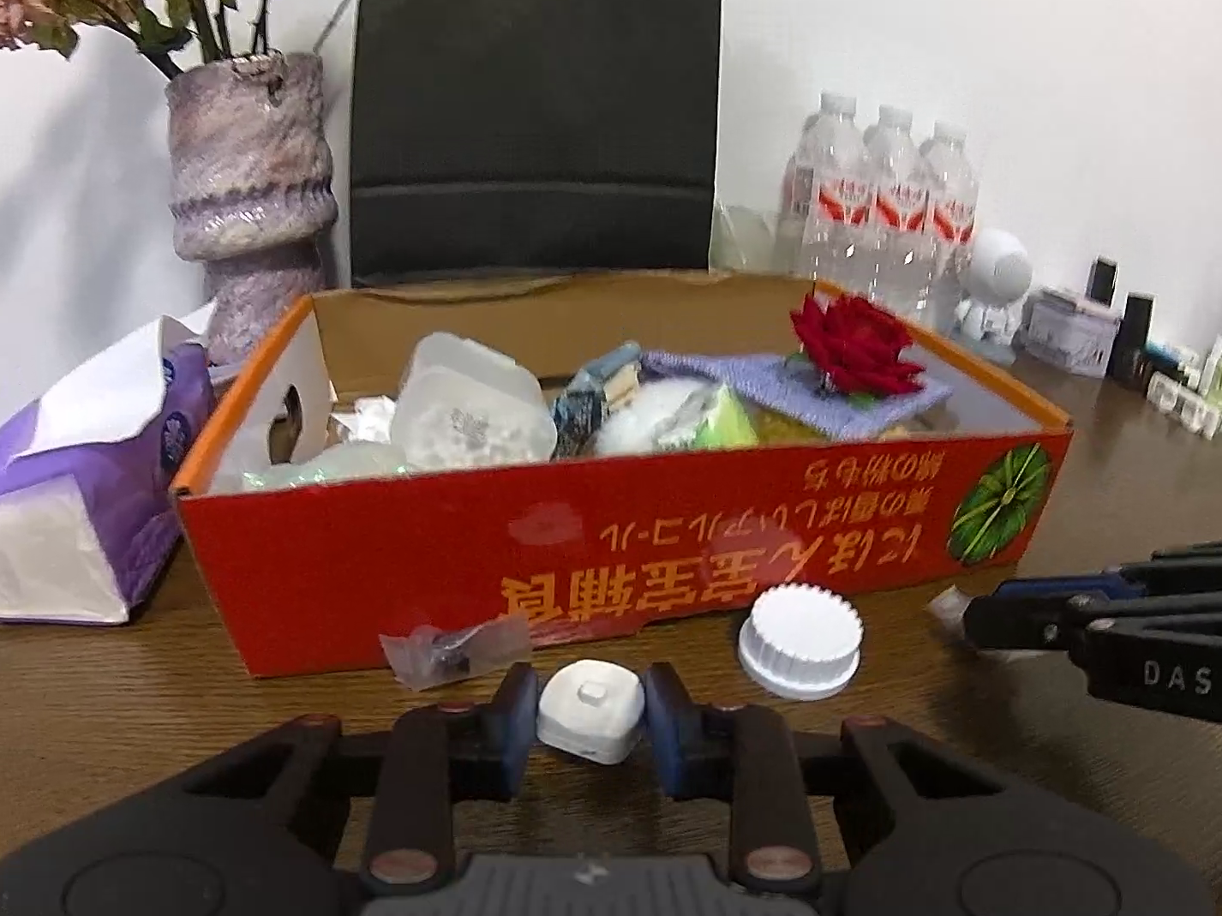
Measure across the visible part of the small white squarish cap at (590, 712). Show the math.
True size ≈ 2.6 cm
Edge pixels: (579, 757), (603, 661)
Apparent size = √((603 - 579)² + (757 - 661)²) = 99 px
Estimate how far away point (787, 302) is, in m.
0.40
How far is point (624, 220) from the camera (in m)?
0.41
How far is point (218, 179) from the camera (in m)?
0.34
